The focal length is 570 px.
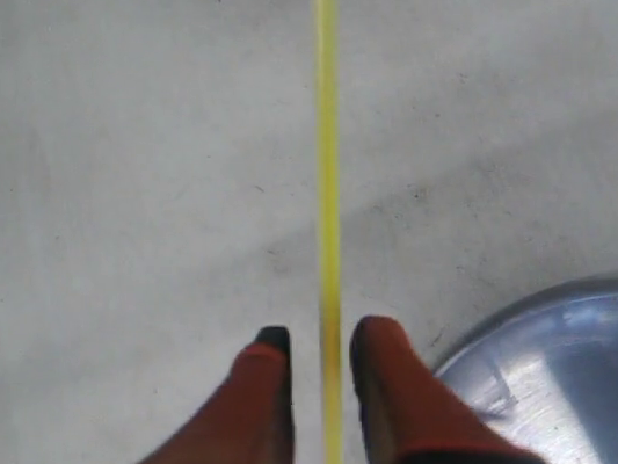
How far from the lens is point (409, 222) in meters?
0.322

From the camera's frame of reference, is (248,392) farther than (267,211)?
No

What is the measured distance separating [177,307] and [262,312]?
0.053 metres

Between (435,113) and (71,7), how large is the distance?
0.910 feet

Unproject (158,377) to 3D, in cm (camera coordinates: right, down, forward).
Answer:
(-8.6, 8.3, 33.4)

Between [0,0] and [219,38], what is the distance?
0.615 ft

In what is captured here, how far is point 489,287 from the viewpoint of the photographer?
30.4 centimetres

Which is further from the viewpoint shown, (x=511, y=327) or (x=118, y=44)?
(x=118, y=44)

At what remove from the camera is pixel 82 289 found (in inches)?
14.11

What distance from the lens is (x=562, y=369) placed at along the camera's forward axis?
0.918 ft

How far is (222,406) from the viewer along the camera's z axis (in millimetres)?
86

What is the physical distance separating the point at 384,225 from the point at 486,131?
0.079 m

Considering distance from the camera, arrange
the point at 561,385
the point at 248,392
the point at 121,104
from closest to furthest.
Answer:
1. the point at 248,392
2. the point at 561,385
3. the point at 121,104

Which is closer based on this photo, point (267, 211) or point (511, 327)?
point (511, 327)

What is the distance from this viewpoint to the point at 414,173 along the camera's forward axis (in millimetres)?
328

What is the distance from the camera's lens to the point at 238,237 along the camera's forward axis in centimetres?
34.3

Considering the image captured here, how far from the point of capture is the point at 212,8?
0.388 meters

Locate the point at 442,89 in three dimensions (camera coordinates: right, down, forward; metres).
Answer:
(0.079, -0.084, 0.335)

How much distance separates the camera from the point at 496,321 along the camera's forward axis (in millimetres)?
289

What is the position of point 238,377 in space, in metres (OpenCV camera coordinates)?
(-0.011, 0.024, 0.094)

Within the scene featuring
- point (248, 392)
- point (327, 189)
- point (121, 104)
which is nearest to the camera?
point (248, 392)

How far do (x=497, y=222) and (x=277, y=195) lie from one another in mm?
127

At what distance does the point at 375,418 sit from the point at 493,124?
0.857ft
